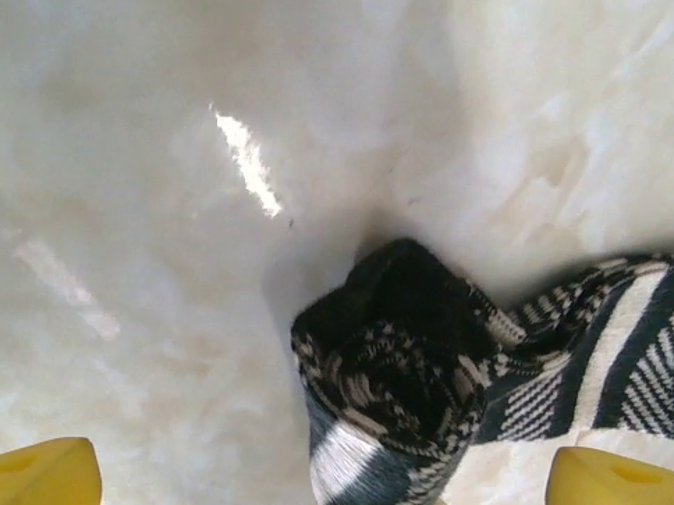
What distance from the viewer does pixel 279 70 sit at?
105mm

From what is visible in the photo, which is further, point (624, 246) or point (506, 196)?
point (624, 246)

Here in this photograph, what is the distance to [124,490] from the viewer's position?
164 mm

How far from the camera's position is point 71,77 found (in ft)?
0.307

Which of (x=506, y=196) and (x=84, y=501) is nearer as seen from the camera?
(x=84, y=501)

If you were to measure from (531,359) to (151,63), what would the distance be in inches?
5.07

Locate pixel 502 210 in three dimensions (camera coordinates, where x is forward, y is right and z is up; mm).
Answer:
(147, 44, 11)

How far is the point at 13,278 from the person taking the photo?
4.38 inches

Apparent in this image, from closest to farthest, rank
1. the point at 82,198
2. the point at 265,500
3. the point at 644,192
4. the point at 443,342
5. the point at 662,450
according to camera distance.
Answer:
1. the point at 82,198
2. the point at 443,342
3. the point at 644,192
4. the point at 265,500
5. the point at 662,450

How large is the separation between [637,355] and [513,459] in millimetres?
83

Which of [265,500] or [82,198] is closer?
[82,198]

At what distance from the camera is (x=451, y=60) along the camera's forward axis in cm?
11.7

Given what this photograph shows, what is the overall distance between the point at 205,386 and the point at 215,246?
0.153ft

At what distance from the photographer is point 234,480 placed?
18.0 cm

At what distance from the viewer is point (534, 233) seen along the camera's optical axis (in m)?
0.157

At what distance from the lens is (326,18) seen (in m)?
0.103

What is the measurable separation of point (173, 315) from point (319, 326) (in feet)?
0.116

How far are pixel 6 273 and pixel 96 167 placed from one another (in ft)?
0.101

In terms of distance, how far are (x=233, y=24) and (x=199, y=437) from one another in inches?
4.62

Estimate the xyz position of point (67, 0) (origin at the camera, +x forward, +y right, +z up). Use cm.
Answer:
(8.7, -4.3, 4.0)

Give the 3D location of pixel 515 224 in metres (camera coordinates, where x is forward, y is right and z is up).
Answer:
(0.153, 0.049, 0.008)

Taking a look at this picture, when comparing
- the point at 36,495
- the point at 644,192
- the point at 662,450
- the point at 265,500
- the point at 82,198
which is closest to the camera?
the point at 36,495

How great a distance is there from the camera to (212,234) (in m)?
0.121
